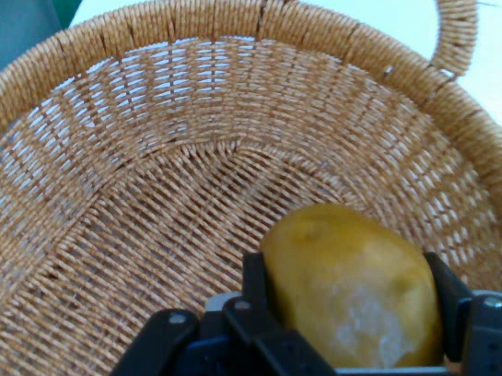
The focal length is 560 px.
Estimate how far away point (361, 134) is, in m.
0.309
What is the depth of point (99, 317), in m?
0.276
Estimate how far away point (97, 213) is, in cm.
30.2
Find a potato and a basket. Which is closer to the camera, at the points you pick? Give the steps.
Potato: at (352, 286), depth: about 14.9 cm
Basket: at (133, 155), depth: about 31.7 cm
Comparison: 14.9 < 31.7
Closer: potato
